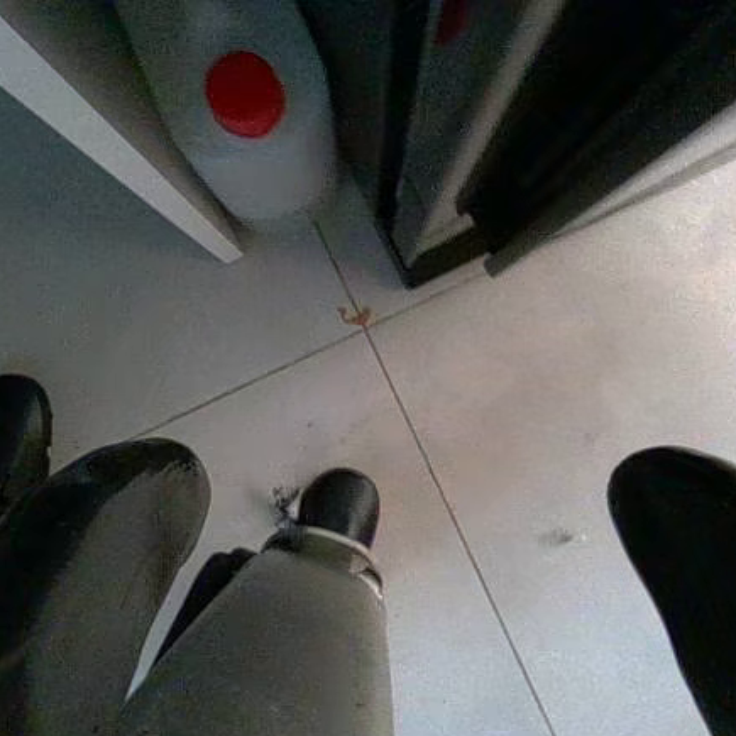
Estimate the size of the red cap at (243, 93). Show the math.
Real span ≈ 4.7 cm
Edge pixels: (214, 64), (274, 124)
Apparent span = sqrt((274 - 214)^2 + (124 - 64)^2) = 85 px
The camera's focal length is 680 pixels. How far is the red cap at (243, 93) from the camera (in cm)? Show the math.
Distance = focal length * real span / apparent span = 680 * 4.7 / 85 = 37.6 cm
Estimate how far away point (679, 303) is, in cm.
60.4
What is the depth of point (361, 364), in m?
0.608
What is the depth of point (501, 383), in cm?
60.7
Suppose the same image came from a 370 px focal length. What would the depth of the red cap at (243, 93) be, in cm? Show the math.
Distance = focal length * real span / apparent span = 370 * 4.7 / 85 = 20.5 cm
